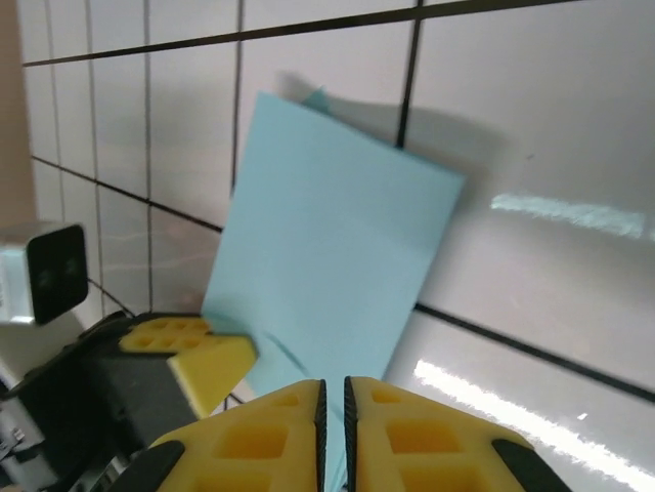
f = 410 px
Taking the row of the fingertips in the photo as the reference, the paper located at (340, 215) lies above it.
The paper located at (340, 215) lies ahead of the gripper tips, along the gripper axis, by 8.8 cm.
